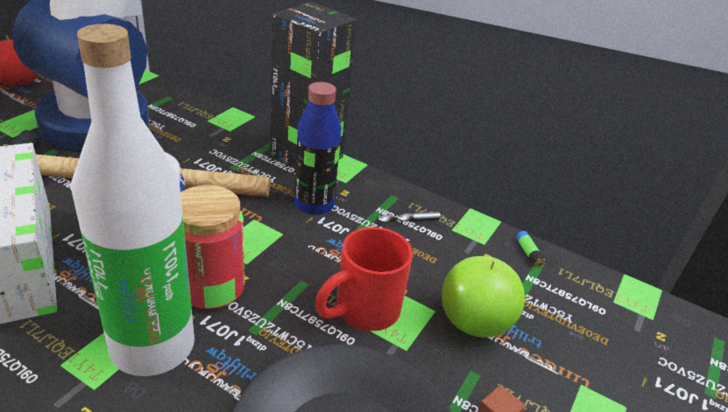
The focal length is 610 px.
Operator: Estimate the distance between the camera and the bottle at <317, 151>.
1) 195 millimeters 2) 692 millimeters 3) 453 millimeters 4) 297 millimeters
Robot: 2) 692 millimeters
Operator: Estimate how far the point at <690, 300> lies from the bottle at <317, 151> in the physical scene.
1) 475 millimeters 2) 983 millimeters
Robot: 2) 983 millimeters
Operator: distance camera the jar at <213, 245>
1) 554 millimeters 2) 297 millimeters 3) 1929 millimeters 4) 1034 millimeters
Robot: 1) 554 millimeters
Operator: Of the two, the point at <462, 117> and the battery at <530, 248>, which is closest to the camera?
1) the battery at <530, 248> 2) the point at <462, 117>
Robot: 1) the battery at <530, 248>
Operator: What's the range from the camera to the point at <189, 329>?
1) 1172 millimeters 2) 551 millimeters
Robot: 2) 551 millimeters
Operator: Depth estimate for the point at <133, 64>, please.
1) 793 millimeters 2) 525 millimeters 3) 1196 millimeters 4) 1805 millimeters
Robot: 1) 793 millimeters
